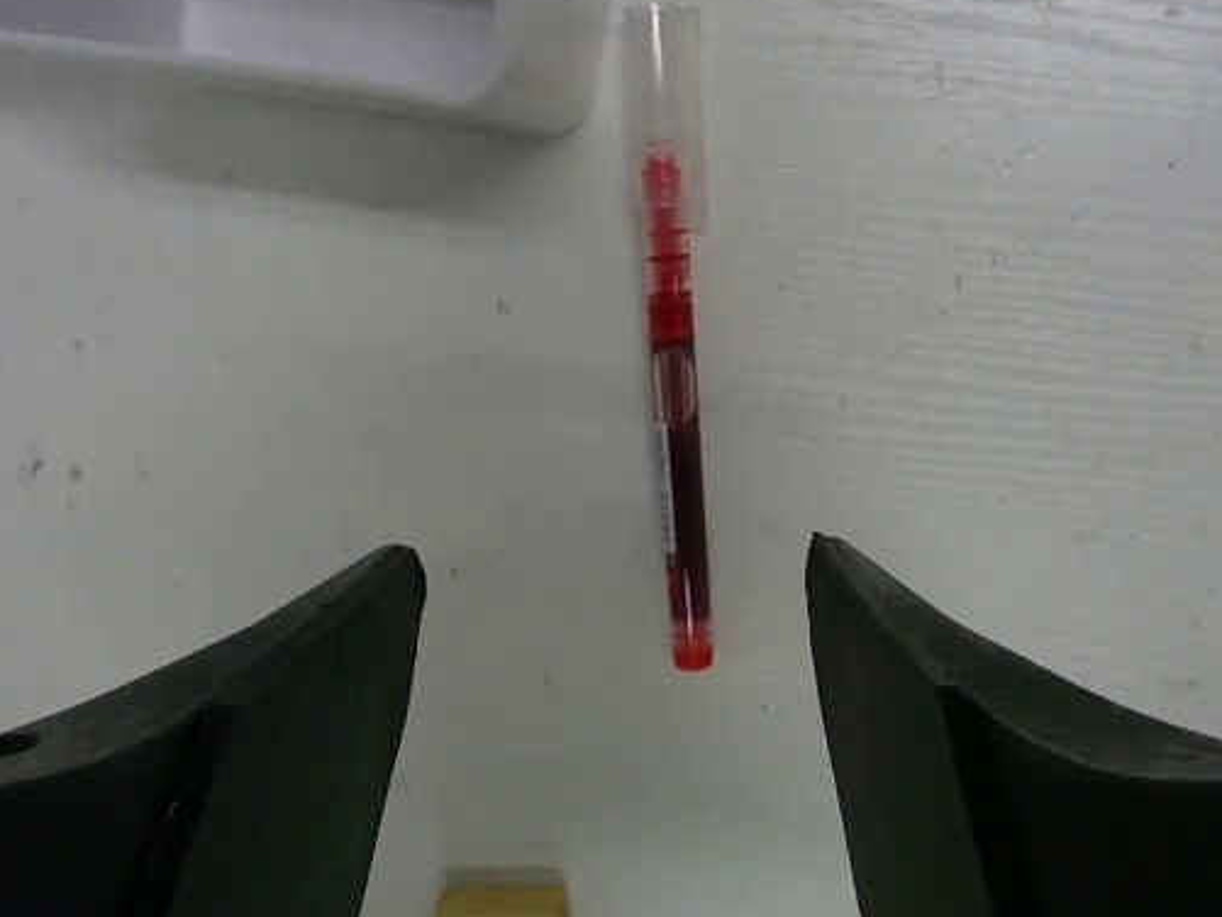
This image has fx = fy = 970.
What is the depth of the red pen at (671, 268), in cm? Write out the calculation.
Actual span ≈ 14.2 cm
Endpoints: (661, 5), (687, 668)
Apparent span = √((687 - 661)² + (668 - 5)²) = 664 px
Depth = focal length · actual span / apparent span = 970 · 14.2 / 664 = 20.7 cm
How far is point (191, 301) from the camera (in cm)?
21.9
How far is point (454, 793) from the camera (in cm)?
24.0
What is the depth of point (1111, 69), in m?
0.186
